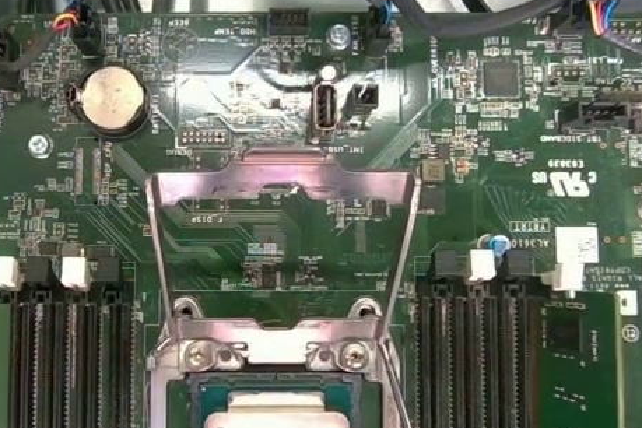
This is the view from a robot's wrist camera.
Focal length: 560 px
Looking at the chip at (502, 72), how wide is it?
1.1 cm
